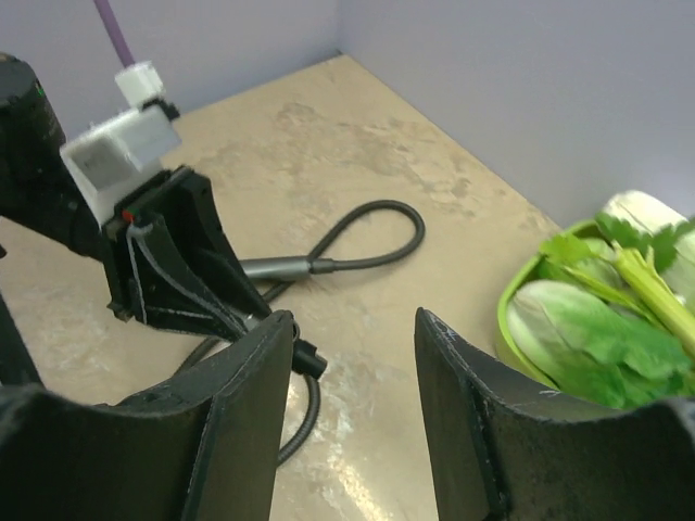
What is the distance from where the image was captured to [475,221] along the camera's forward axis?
0.67 m

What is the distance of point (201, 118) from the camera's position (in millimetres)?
727

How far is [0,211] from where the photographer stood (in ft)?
0.93

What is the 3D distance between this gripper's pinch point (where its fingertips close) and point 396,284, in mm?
445

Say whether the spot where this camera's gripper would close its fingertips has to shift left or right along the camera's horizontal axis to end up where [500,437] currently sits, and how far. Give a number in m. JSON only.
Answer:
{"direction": "right", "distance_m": 0.022}

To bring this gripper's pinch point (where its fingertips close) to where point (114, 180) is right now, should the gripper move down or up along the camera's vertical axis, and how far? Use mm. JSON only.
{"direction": "up", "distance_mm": 65}

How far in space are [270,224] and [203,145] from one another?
0.645 feet

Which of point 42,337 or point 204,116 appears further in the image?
point 204,116

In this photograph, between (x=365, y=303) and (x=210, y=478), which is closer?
(x=210, y=478)

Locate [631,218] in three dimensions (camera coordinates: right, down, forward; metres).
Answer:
(0.336, -0.059, 0.515)

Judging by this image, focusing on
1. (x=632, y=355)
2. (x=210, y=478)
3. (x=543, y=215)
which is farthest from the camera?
(x=543, y=215)

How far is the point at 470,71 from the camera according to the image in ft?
2.20

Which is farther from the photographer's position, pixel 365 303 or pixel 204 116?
pixel 204 116

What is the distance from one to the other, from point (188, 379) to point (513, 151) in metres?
0.69

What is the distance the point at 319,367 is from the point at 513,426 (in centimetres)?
27.4

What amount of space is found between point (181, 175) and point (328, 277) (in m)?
0.32

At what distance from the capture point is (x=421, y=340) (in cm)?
12.7

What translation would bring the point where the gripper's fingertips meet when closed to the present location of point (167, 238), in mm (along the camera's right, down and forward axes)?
(-118, -36, 121)

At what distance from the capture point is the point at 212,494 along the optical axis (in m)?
0.07

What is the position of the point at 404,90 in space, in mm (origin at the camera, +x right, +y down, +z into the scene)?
(91, -333, 803)

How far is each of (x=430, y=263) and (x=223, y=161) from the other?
364mm

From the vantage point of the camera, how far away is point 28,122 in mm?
248

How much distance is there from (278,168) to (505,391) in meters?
0.65

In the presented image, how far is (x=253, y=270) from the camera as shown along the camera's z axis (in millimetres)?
544

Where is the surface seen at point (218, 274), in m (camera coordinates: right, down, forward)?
(-0.102, 0.005, 0.317)

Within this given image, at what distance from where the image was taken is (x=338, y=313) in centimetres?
55.8

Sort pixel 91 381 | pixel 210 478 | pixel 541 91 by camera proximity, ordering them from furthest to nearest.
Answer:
1. pixel 541 91
2. pixel 91 381
3. pixel 210 478
